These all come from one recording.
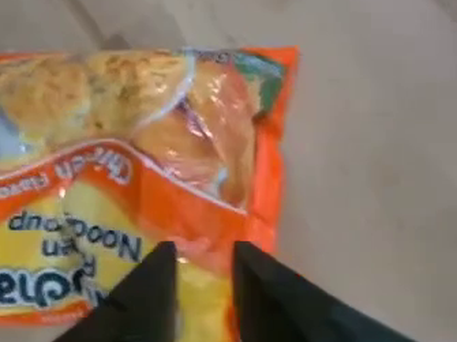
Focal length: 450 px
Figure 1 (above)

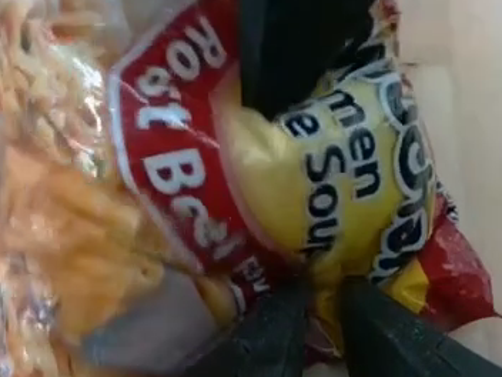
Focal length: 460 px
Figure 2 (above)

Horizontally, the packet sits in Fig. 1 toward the left.
